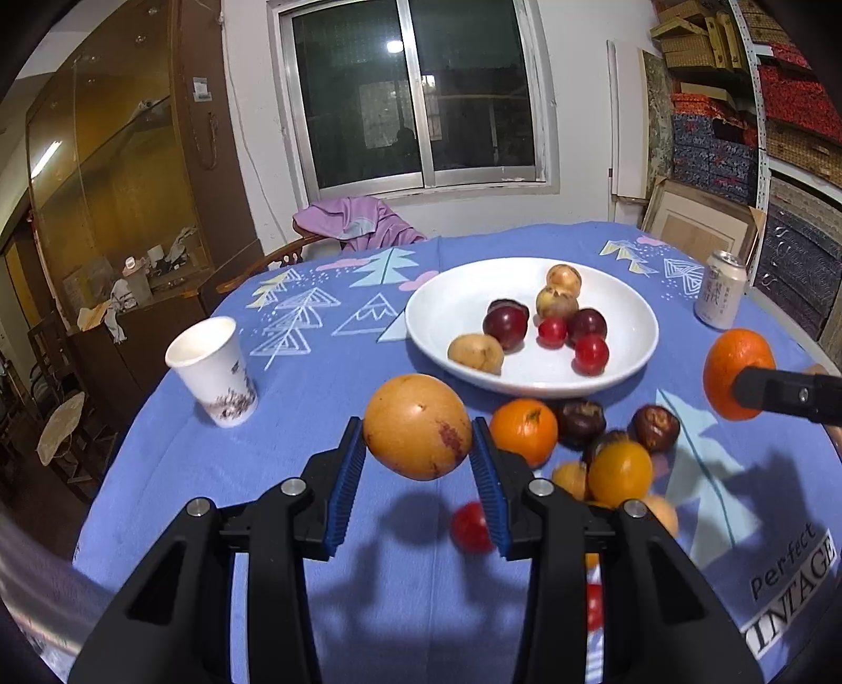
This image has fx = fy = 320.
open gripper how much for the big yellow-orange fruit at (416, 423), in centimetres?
3.8 centimetres

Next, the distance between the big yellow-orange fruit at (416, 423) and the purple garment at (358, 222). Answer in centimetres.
105.3 centimetres

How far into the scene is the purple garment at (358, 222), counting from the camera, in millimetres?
1035 millimetres

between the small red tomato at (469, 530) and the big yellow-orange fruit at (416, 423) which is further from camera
the small red tomato

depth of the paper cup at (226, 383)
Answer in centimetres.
24.0 centimetres

